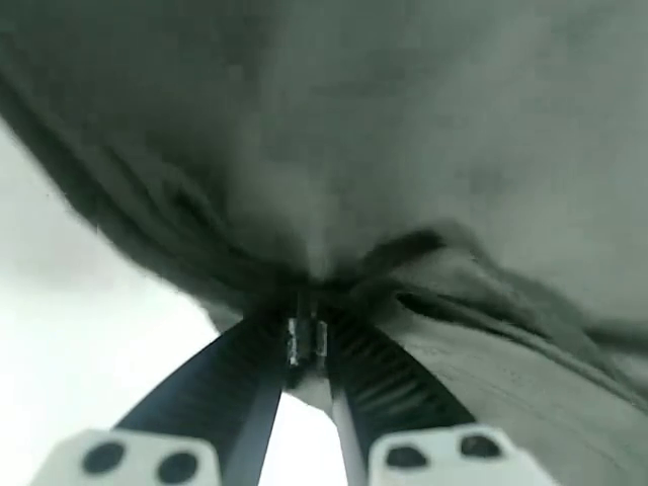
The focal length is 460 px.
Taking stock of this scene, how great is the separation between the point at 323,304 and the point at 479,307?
0.046 metres

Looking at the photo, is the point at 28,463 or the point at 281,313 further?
the point at 28,463

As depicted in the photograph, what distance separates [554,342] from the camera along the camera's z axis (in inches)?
5.49

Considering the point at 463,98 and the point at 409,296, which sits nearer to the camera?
the point at 463,98

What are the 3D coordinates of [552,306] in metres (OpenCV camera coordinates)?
(0.065, 0.019, 0.138)

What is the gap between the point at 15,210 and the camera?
0.123 m

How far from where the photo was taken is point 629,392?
14.4cm

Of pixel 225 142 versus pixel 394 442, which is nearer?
pixel 394 442

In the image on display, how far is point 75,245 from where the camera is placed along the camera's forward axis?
5.01 inches

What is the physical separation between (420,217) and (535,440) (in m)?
0.088

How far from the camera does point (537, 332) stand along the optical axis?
0.139 m

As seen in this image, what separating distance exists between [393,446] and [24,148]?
0.365 feet

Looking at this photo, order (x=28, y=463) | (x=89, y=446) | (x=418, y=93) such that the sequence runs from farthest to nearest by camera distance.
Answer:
(x=28, y=463) > (x=418, y=93) > (x=89, y=446)

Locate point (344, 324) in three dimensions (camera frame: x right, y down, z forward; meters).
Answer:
(0.002, 0.021, 0.116)

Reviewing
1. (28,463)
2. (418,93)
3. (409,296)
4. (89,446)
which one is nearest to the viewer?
(89,446)

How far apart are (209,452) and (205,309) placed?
6.5 cm

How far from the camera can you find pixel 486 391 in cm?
14.7

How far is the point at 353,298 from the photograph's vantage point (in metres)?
0.137

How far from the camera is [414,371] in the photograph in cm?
9.9

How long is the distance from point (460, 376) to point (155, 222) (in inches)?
4.06

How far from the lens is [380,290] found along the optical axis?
13.6 cm

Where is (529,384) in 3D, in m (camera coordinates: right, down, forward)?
(0.061, 0.045, 0.145)
